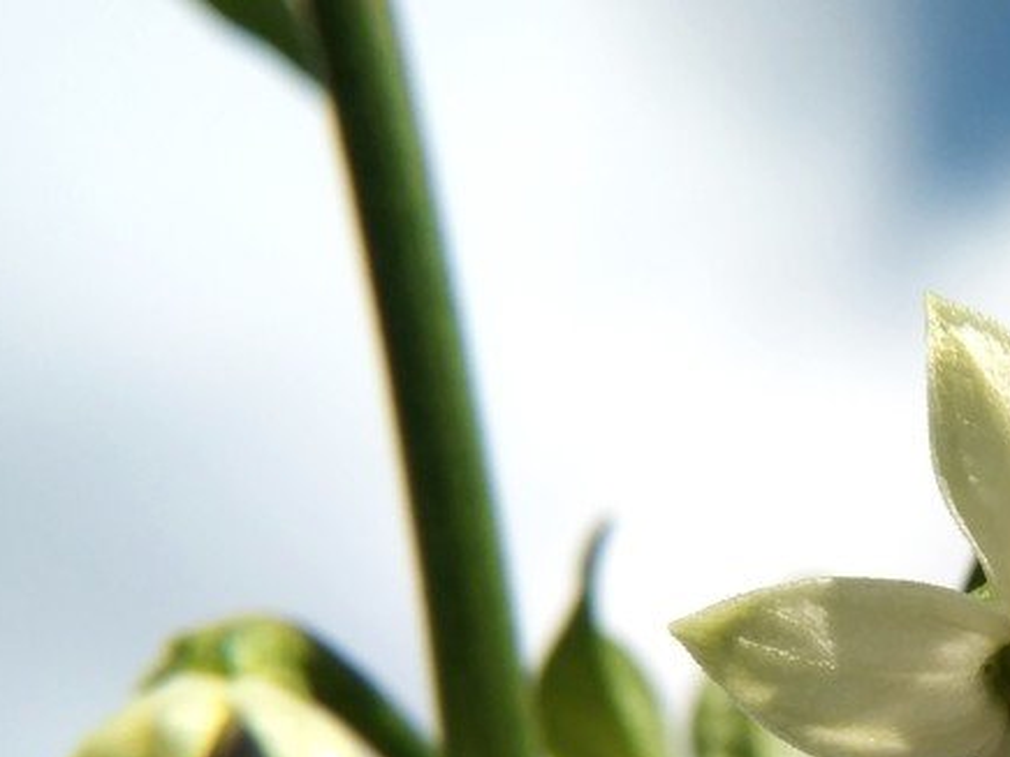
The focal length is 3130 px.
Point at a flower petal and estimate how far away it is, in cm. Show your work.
Position in the image: (858, 667)
Opposite edges: (672, 630), (997, 695)
Size in pixels = √((997 - 672)² + (695 - 630)²) = 331 px
Actual size ≈ 1.0 cm
Depth = focal length × actual size / size in pixels = 3130 × 1.0 / 331 = 9.5 cm
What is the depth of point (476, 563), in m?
0.10
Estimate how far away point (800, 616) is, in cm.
9.4
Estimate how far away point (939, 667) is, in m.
0.10
